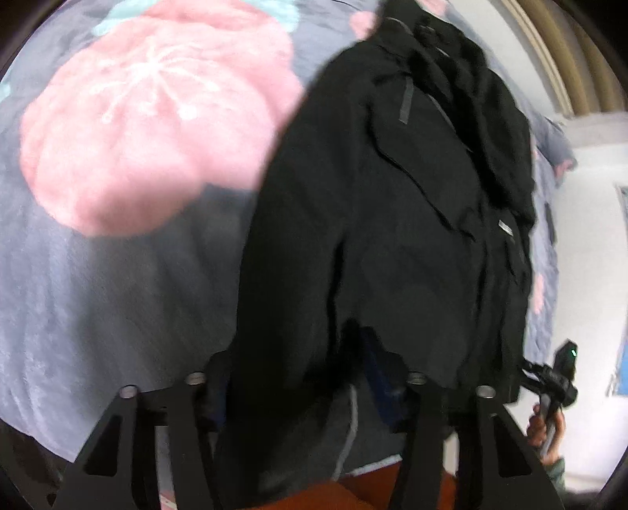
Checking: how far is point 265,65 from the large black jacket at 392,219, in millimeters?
They're about 137 mm apart.

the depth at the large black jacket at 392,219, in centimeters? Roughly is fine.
Approximately 15 cm.

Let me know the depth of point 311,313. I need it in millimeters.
Point 311,313 sits about 103 mm away.

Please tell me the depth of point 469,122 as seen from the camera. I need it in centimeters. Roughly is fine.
19 cm from the camera.

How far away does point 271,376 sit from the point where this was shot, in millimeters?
I'd say 92 mm.

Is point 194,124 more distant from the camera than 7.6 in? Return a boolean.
false

